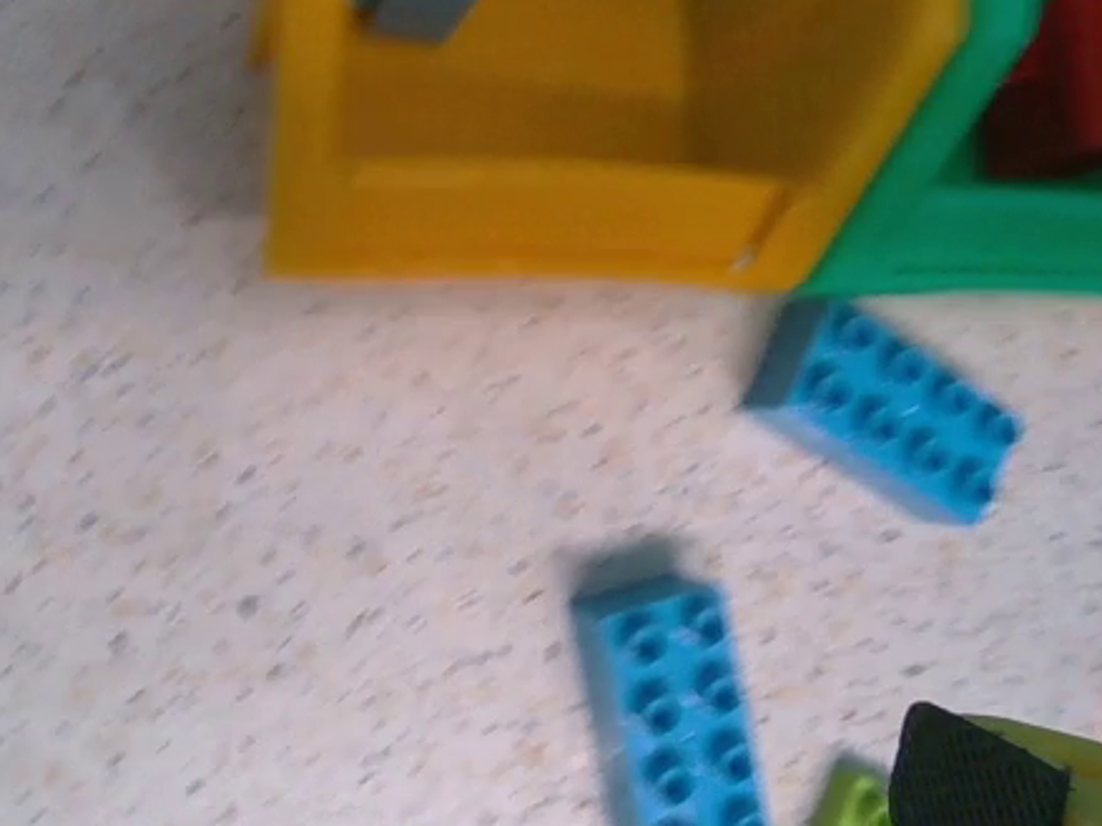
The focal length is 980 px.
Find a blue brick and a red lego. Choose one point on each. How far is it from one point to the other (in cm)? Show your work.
Blue brick: at (854, 392), depth ~ 22.9 cm
Red lego: at (1088, 101), depth ~ 23.5 cm
Offset in the image plane ~ 9.3 cm
Depth offset = 23.5 - 22.9 = 0.6 cm
Distance = sqrt(offset in the image plane**2 + depth offset**2) = sqrt(9.3**2 + 0.6**2) = 9.3 cm
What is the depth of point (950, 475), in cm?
23.9
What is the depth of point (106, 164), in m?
0.210
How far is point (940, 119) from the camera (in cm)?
18.6
